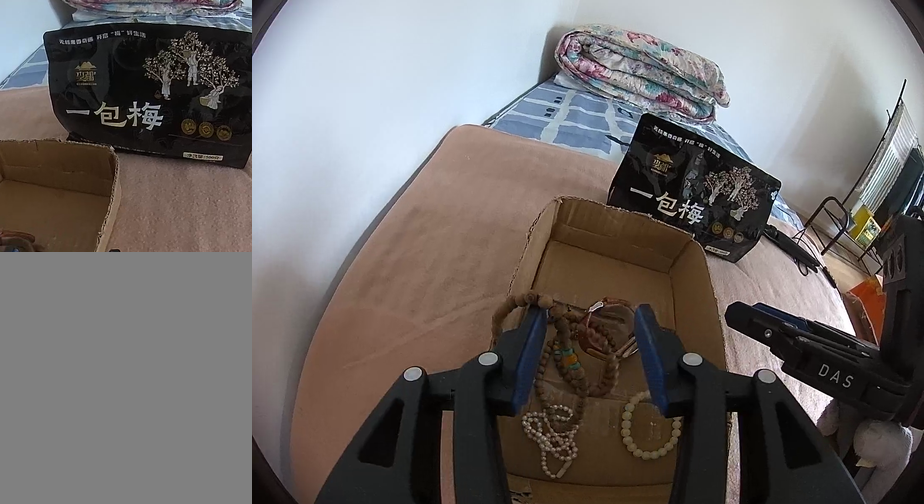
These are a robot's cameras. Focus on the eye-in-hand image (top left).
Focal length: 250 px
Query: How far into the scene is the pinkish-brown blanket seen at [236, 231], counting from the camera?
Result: 8.1 inches
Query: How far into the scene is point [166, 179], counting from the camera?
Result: 10.4 inches
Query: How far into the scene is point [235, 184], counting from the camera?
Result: 9.9 inches
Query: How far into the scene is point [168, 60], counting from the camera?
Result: 9.5 inches
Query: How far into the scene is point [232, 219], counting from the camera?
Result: 8.6 inches
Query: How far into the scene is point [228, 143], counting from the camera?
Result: 9.8 inches
